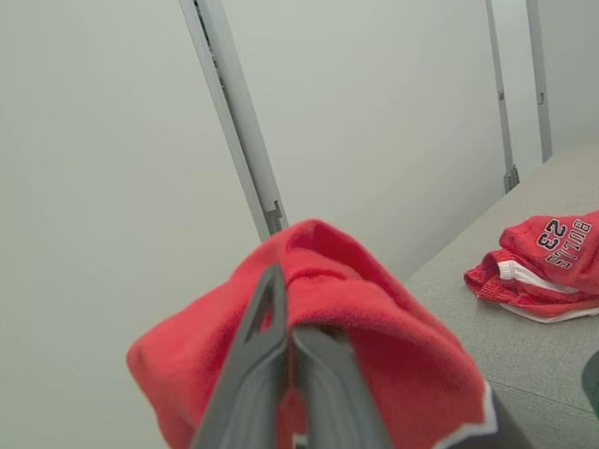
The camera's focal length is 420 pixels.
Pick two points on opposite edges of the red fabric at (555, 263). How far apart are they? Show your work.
Actual size ≈ 11.6 cm
Edge pixels: (546, 216), (565, 313)
Size in pixels = √((565 - 546)² + (313 - 216)²) = 99 px
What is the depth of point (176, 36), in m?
0.636
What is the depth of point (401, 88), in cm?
102.9
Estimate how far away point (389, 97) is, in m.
0.999
